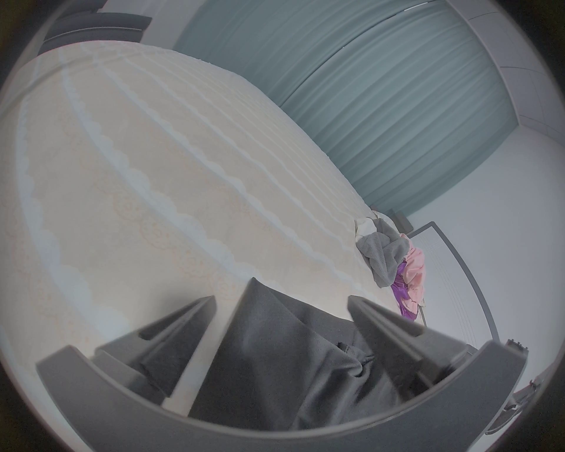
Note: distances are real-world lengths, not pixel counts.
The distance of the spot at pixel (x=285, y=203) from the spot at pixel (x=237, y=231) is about 102 mm.
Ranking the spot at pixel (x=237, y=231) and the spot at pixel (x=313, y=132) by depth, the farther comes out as the spot at pixel (x=313, y=132).
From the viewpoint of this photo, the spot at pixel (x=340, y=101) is 1001 mm away.
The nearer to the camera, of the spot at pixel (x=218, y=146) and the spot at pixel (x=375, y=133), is the spot at pixel (x=218, y=146).
